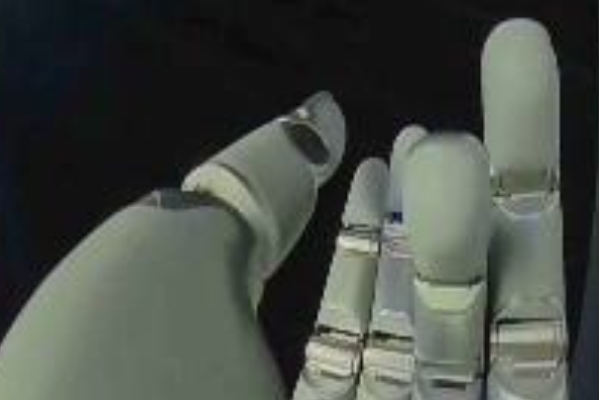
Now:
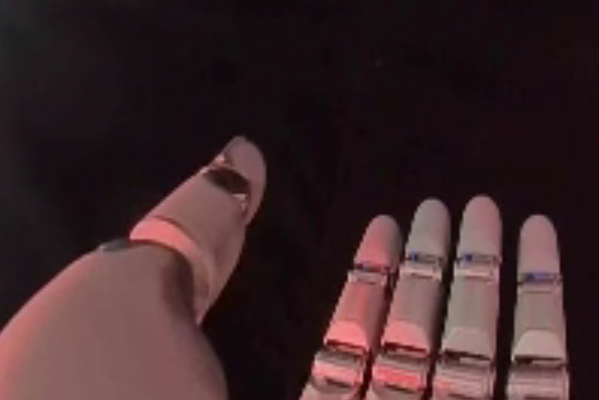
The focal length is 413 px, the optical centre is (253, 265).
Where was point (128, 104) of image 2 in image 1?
[104, 102]
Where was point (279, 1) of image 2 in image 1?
[265, 45]
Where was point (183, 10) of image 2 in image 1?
[171, 27]
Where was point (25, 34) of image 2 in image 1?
[10, 5]
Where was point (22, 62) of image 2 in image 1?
[3, 31]
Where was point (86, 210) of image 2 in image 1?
[45, 194]
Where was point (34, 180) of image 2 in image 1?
out of view
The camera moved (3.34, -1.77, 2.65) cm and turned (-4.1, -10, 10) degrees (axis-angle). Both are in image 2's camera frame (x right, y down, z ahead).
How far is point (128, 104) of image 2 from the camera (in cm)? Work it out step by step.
In image 1: (104, 102)
Lens distortion: too large to triangulate
Depth ≈ 68.4 cm
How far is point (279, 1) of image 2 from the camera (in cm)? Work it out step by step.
In image 1: (265, 45)
Lens distortion: too large to triangulate
Depth ≈ 58.8 cm
